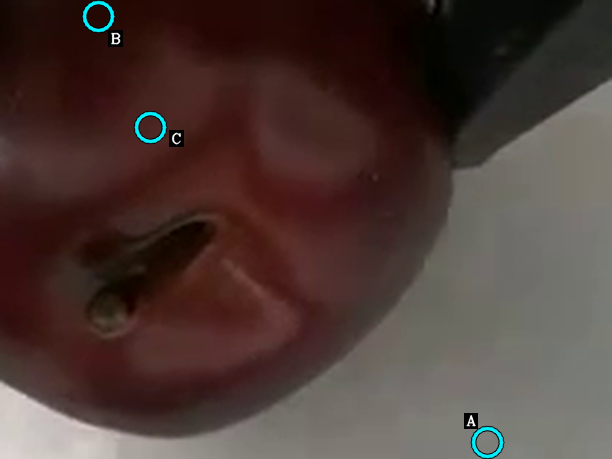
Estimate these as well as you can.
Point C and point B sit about 1 centimetre from each other.
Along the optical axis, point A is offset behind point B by 7 centimetres.
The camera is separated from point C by 8 centimetres.
